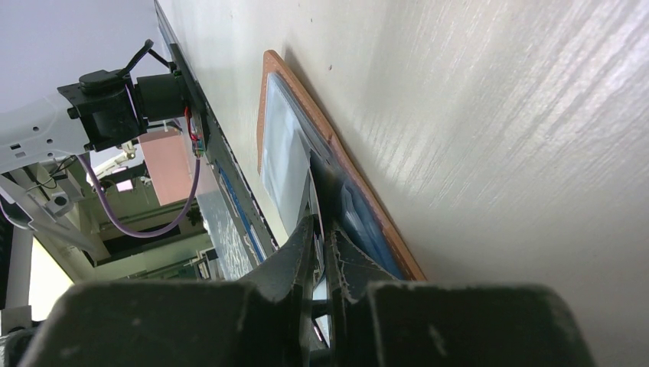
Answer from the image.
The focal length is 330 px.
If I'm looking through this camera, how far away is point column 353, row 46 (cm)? 10.9 cm
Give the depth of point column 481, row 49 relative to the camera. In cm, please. 7.0 cm
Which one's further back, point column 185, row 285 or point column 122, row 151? Point column 122, row 151
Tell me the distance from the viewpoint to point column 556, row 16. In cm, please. 5.6 cm
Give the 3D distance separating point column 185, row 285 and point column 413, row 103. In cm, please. 7.7 cm
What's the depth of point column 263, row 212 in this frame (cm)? 28.8 cm
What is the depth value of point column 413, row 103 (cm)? 9.2 cm
